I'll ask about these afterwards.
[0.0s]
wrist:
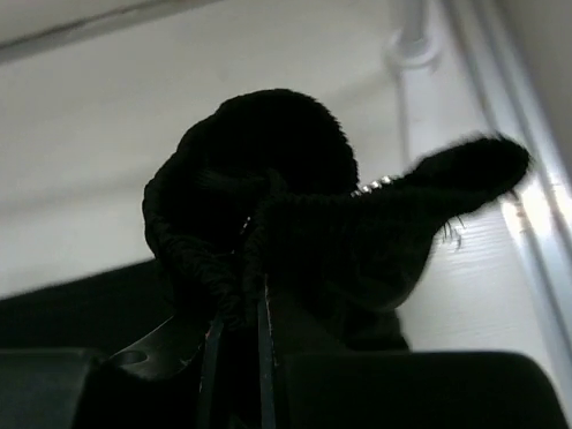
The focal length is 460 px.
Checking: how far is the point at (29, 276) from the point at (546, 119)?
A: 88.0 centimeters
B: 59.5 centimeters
B
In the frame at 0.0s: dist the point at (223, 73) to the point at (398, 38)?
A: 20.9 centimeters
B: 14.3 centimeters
A
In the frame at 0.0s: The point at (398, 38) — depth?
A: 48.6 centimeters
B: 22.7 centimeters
A
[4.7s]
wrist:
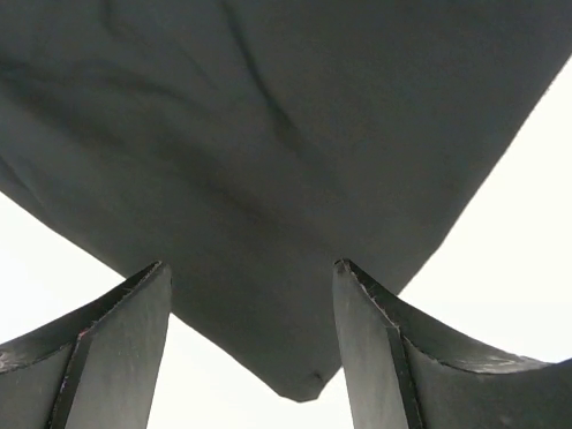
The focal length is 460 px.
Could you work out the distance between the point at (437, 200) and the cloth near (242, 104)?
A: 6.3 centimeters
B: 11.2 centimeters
B
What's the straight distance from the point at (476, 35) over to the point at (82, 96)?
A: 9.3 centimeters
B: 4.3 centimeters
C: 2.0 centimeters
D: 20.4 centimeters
D
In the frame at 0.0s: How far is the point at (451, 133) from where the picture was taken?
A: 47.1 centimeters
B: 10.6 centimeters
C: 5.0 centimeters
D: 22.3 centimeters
A
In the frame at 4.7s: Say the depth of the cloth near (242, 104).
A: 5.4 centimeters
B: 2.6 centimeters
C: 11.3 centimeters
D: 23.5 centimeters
D
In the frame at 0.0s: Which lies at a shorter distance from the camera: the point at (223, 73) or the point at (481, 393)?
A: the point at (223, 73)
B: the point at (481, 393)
B
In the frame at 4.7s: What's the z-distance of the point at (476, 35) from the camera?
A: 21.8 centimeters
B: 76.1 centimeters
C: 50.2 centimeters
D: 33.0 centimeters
A
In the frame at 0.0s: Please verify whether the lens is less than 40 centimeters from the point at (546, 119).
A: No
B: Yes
A
